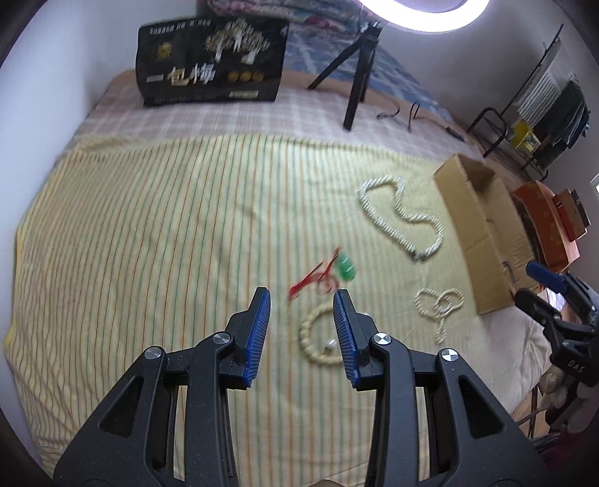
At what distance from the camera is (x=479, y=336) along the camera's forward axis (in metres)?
0.229

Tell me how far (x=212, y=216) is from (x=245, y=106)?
0.701 feet

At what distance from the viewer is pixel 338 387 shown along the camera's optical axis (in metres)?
0.175

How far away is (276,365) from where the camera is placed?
17.3 centimetres

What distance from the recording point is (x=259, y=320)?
90 millimetres

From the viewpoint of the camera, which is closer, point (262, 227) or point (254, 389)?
point (254, 389)

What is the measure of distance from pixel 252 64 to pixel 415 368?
39.3 centimetres

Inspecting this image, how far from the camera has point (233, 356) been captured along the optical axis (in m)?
0.068

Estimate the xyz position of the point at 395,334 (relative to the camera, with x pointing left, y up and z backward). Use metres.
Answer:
(-0.098, -0.101, -0.208)

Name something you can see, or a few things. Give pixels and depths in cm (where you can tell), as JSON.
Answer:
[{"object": "cream bead bracelet", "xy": [318, 341]}, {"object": "clothes rack", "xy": [563, 111]}, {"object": "black printed bag", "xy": [212, 64], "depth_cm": 25.7}, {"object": "orange box", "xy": [547, 221]}]

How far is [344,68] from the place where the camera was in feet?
1.872

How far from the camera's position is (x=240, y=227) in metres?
0.222

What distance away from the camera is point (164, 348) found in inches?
5.99

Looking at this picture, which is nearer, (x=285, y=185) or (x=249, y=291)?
(x=249, y=291)

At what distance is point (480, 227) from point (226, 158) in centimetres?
35.0

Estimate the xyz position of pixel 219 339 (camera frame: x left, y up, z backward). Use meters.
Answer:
(0.028, -0.036, -0.072)

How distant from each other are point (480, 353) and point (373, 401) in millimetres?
188
